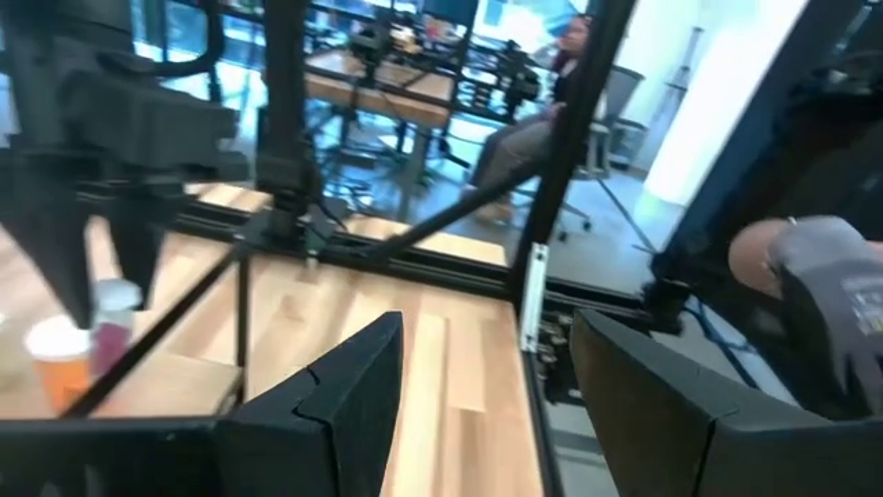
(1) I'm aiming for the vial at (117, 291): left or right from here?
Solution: left
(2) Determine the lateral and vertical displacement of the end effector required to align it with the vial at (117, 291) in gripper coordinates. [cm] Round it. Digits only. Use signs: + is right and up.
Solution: [-20, -5]
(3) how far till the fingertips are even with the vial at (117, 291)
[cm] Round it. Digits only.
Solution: 14
